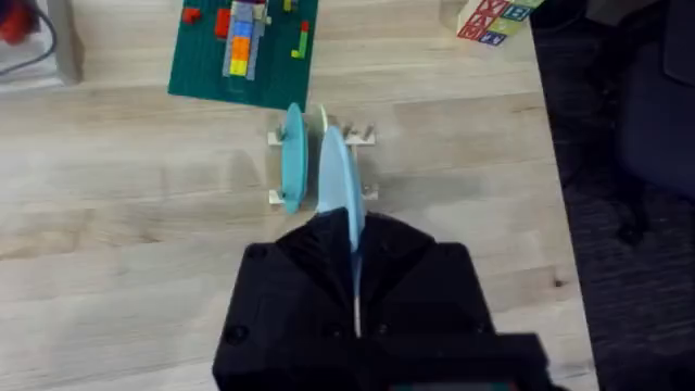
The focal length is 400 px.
<question>From the camera's viewpoint, is the teal plate near (292,158) closer in than the dish rack near (357,139)?
a. Yes b. No</question>
<answer>a</answer>
<question>From the camera's viewpoint, is the point at (568,294) closer in than the point at (582,286)?
a. Yes b. No</question>
<answer>a</answer>
<question>Give me the depth of the point at (140,203).
a. 44.5 centimetres b. 93.8 centimetres c. 197.5 centimetres</question>
<answer>a</answer>
<question>depth of the point at (419,207)
a. 49.1 centimetres b. 87.1 centimetres</question>
<answer>a</answer>
<question>Is the point at (111,275) less than 80 centimetres out from the lens?
a. No b. Yes</question>
<answer>b</answer>
<question>Find the depth of the point at (130,172).
a. 44.8 centimetres b. 77.6 centimetres</question>
<answer>a</answer>
<question>Range to the point at (48,52)?
a. 40.7 centimetres b. 88.0 centimetres</question>
<answer>a</answer>
<question>In three-dimensional space, how far apart are the teal plate near (292,158) and the dish rack near (357,139)?
a. 9.9 centimetres b. 18.8 centimetres</question>
<answer>a</answer>
